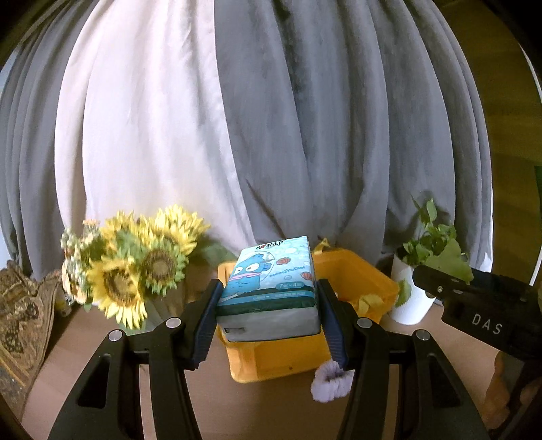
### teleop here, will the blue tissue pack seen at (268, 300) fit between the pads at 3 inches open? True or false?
True

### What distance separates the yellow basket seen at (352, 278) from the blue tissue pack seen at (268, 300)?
From the yellow basket seen at (352, 278) to the blue tissue pack seen at (268, 300) it is 14.6 inches.

